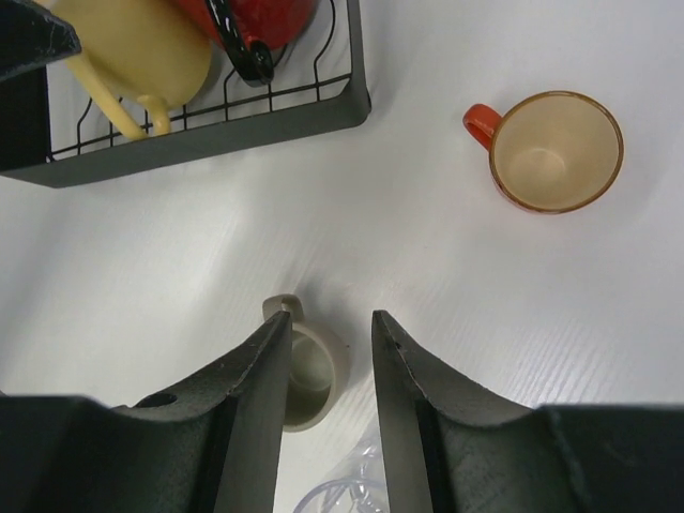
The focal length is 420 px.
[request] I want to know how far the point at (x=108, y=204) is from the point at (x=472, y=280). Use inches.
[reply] 12.2 in
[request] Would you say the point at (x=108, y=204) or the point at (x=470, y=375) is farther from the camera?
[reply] the point at (x=108, y=204)
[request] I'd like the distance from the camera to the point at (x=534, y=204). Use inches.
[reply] 8.7 in
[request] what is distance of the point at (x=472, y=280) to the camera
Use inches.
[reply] 11.0 in
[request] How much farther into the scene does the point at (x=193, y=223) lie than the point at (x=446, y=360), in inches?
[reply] 2.3 in
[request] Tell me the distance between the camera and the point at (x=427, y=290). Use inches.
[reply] 11.3 in
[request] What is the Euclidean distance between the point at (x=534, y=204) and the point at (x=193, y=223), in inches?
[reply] 10.0 in
